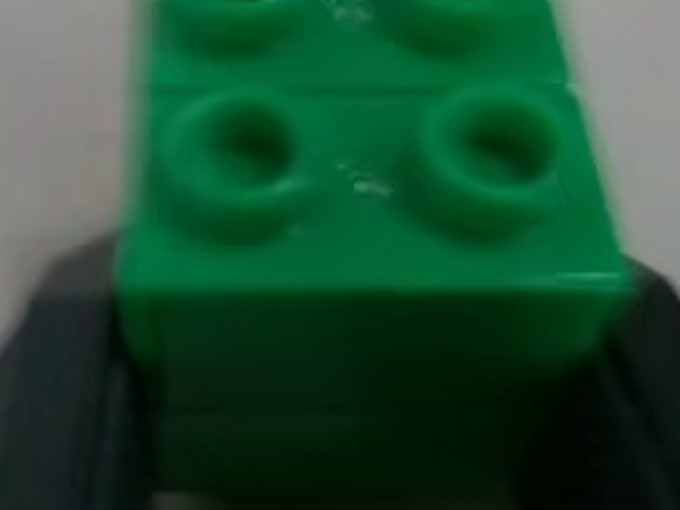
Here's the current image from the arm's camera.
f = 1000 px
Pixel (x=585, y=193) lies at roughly 3 in from the camera.
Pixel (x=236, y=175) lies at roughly 3 in from the camera.
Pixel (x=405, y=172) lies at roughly 3 in from the camera.
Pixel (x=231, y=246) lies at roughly 3 in from the camera.
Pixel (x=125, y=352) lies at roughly 3 in from the camera.
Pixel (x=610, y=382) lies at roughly 3 in from the camera.
